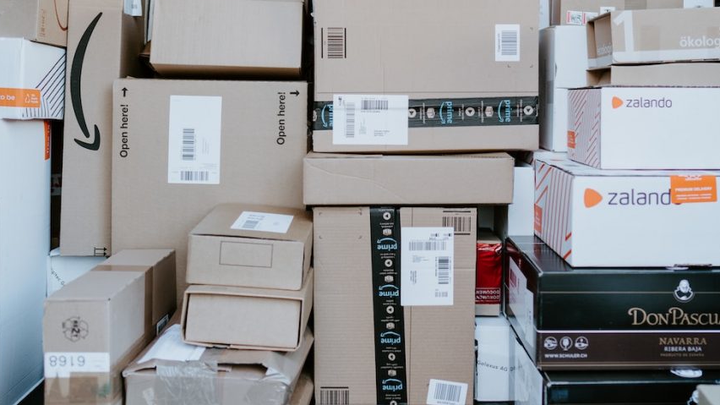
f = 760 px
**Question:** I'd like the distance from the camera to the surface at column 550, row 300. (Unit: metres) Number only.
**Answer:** 1.07

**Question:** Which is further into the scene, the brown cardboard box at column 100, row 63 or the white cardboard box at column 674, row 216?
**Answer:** brown cardboard box

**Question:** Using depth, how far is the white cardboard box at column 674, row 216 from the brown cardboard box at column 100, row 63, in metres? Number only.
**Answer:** 1.01

